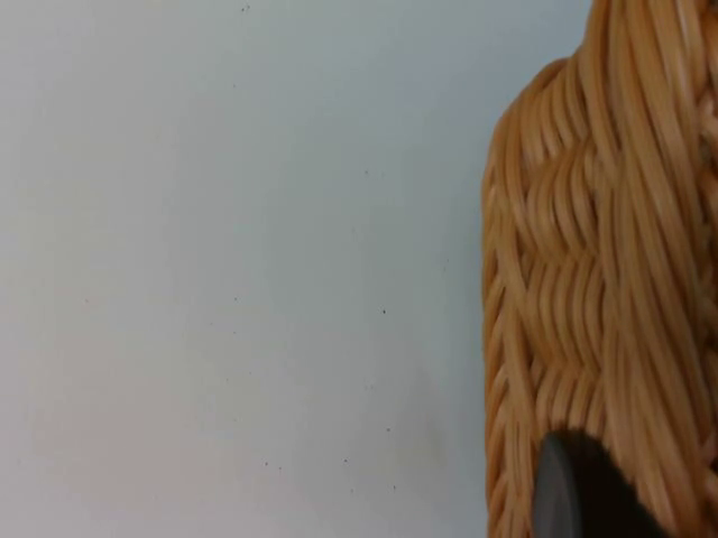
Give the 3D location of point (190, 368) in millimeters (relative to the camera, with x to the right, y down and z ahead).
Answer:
(-61, 30, 242)

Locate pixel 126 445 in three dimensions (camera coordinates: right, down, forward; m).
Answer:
(-0.077, 0.053, 0.226)

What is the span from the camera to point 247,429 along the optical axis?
250 millimetres

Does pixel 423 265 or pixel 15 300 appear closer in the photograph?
pixel 15 300

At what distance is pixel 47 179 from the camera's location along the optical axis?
0.227 metres

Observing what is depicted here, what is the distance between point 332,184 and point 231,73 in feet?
0.194

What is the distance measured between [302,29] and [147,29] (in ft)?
0.224

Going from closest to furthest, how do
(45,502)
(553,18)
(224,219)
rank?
1. (45,502)
2. (224,219)
3. (553,18)

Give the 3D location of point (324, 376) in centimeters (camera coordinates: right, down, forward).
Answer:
(-1.5, 3.7, 27.1)

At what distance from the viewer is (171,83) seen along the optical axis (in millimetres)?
257

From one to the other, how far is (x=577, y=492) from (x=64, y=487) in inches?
6.80

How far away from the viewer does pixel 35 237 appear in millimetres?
221

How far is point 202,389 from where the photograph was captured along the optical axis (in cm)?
24.3

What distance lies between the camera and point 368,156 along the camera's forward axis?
304mm

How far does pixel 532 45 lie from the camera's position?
1.252ft

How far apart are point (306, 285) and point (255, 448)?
0.066m

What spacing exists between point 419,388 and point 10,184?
174mm

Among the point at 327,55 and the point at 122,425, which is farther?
the point at 327,55

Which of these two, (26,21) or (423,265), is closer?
(26,21)

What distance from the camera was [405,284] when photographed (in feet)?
0.991

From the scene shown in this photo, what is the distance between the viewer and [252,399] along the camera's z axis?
0.831 feet

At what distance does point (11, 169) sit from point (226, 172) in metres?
0.073

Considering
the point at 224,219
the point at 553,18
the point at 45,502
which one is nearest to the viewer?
the point at 45,502
